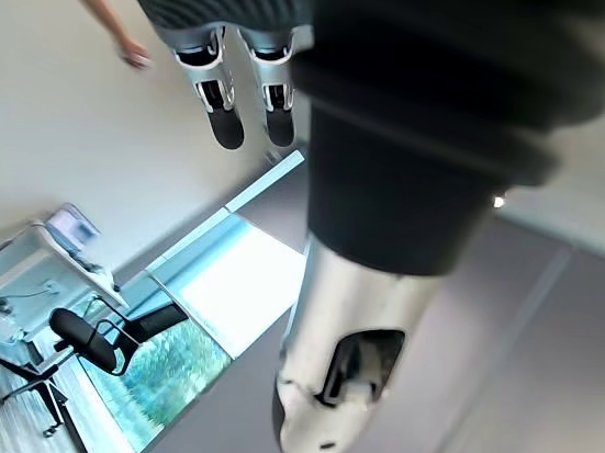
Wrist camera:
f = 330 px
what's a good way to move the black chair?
roll it gently by its backrest
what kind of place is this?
an indoor room with a large window
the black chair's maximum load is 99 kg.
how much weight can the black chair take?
the black chair can take up to 99 kg.
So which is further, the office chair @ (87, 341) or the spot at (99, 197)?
the spot at (99, 197)
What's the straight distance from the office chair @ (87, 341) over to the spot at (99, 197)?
0.80 m
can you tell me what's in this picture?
a tilted view of a room with black and silver gripper fingers up close, a black chair by a white desk, a bright window, and part of someone's arm near the top left.
